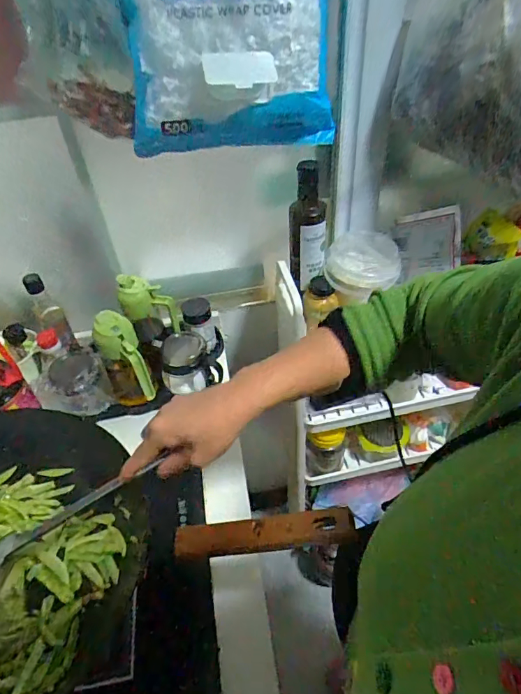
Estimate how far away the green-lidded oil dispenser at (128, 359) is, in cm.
72.7
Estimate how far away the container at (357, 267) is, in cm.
73.6
